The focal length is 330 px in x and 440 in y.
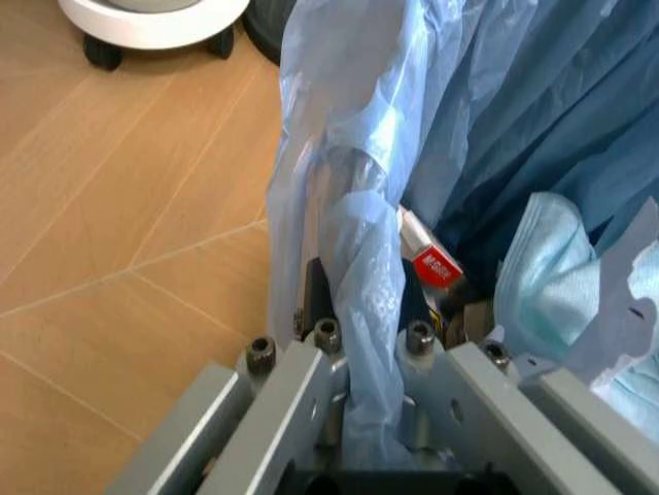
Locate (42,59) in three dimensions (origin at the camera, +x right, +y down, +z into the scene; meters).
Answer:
(-0.572, -0.285, 0.666)

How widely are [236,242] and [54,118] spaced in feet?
1.311

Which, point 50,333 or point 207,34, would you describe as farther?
point 207,34

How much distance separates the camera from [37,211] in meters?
0.528

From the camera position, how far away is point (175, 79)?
0.686 m

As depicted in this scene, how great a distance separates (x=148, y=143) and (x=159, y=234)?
157 millimetres

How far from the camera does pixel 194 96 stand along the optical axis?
67.2 centimetres

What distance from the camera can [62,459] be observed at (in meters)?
0.400

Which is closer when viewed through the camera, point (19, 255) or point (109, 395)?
point (109, 395)

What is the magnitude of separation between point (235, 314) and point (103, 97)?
44.3cm

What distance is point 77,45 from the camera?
0.694 m

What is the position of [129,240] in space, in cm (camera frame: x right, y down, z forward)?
(-31.3, -0.9, 52.5)

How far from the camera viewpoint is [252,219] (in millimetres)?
569

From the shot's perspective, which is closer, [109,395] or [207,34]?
[109,395]

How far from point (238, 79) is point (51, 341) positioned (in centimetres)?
48.4

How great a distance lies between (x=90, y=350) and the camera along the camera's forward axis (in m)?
0.453

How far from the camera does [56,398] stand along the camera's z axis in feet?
1.393

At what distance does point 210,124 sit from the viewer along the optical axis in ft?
2.124

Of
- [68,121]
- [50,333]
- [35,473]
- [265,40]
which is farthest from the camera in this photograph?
[265,40]

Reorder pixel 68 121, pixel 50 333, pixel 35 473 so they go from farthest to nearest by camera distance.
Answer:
pixel 68 121
pixel 50 333
pixel 35 473

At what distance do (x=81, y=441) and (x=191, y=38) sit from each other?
534mm

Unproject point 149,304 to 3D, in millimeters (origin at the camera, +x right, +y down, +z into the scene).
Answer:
(-260, 62, 488)

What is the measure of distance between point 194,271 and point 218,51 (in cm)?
40.3
